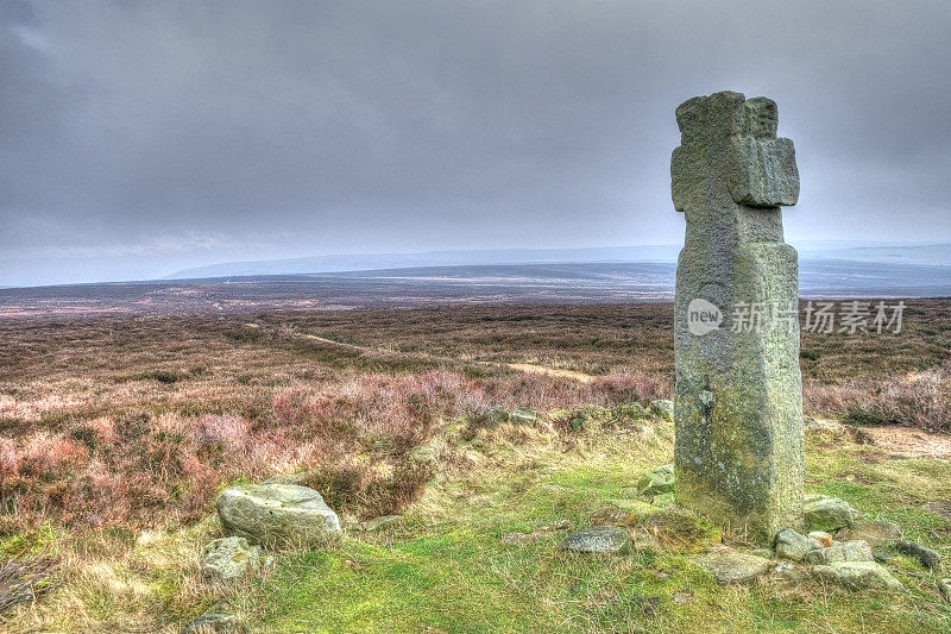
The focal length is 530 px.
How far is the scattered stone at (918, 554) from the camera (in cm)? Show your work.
Endpoints: (895, 542), (941, 568)
Real size ≈ 42.4 cm
Size in pixels = √((941 − 895)² + (568 − 542)²) = 53 px
Depth = focal length × real size ÷ size in pixels = 530 × 42.4 ÷ 53 = 424.0 cm
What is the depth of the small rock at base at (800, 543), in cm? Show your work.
Endpoints: (775, 545), (821, 546)
Real size ≈ 38.2 cm
Size in pixels = √((821 − 775)² + (546 − 545)²) = 46 px
Depth = focal length × real size ÷ size in pixels = 530 × 38.2 ÷ 46 = 440.1 cm
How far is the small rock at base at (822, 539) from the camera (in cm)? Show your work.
Endpoints: (807, 534), (834, 542)
Real size ≈ 25.1 cm
Size in pixels = √((834 − 807)² + (542 − 534)²) = 28 px
Depth = focal length × real size ÷ size in pixels = 530 × 25.1 ÷ 28 = 475.1 cm
